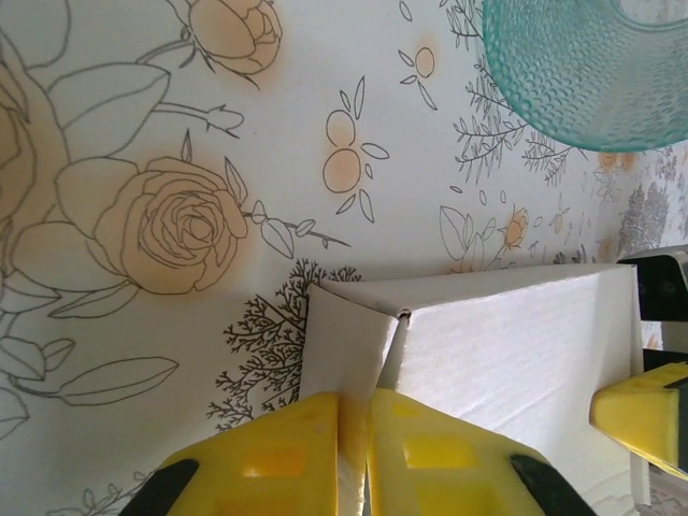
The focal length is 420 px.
fingertips to the paper box at pixel (507, 352) under 3.8 cm? Return JSON. -> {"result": false}
